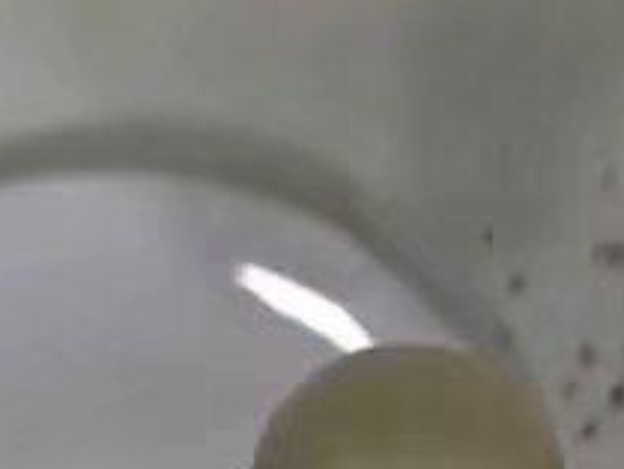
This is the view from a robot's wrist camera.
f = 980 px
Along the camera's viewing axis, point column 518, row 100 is 39.2 cm out.
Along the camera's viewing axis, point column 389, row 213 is 38.3 cm out.
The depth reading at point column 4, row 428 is 35.7 cm.
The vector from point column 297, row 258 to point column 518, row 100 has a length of 11.5 cm.
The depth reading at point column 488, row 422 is 22.6 cm.
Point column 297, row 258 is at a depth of 35.5 cm.
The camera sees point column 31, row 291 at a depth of 35.6 cm.
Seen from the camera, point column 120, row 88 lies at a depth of 37.8 cm.
